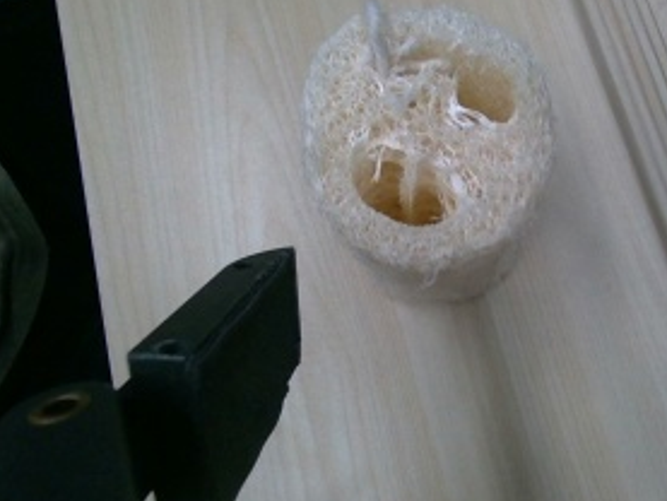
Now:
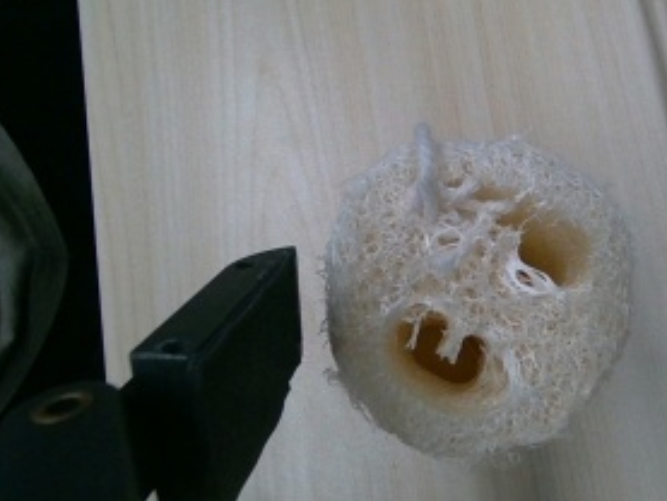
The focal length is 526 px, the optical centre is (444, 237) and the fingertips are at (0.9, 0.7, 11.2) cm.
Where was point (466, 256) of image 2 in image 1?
[414, 99]
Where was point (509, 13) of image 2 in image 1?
out of view
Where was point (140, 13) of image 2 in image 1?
out of view
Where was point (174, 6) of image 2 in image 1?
out of view
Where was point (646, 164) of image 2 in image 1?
[574, 82]
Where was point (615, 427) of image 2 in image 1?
[569, 305]
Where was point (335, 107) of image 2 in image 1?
[298, 57]
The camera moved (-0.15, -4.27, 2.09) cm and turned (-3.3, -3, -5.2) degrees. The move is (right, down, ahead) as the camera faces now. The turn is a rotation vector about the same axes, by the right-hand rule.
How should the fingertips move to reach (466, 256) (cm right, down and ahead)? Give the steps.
In image 1: (414, 99)
Lens distortion: small
With the camera's turn undone = (414, 99) rotated by (3.3, 3, 5.2) degrees = (455, 65)
Shift in y = 65 - 256 = -191 px
Pixels from centre = 65 - 237 = -172 px
Depth = (focal length · move down - pixels from centre · move ahead) / shift = (526 · (-4.27) - (-172) · 2.09) / (-191) = (-2246.02 - (-359.48)) / (-191) = -1886.54 / (-191) = 9.9 cm
Right of the camera = (x - centre x) · depth / focal length = (466 - 444) · 9.9 / 526 = 0.4 cm
Down from the camera = (y - centre y) · depth / focal length = (256 - 237) · 9.9 / 526 = 0.4 cm
Offset = (right, down, depth) - fingertips = (0.4, 0.4, 9.9) - (0.9, 0.7, 11.2) = (-0.5, -0.3, -1.3) cm
Would closing now pinch that exact spot? yes
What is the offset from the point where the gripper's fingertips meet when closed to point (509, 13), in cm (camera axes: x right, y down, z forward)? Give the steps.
In image 1: out of view, so can't triangulate
Depth ≈ 19.0 cm
Right of the camera = (x - centre x) · depth / focal length = (509 - 444) · 19.0 / 526 = 2.3 cm
Down from the camera = (y - centre y) · depth / focal length = (13 - 237) · 19.0 / 526 = -8.1 cm
Offset = (right, down, depth) - fingertips = (2.3, -8.1, 19.0) - (0.9, 0.7, 11.2) = (1.4, -8.8, 7.8) cm
Would closing now pinch that exact spot? no
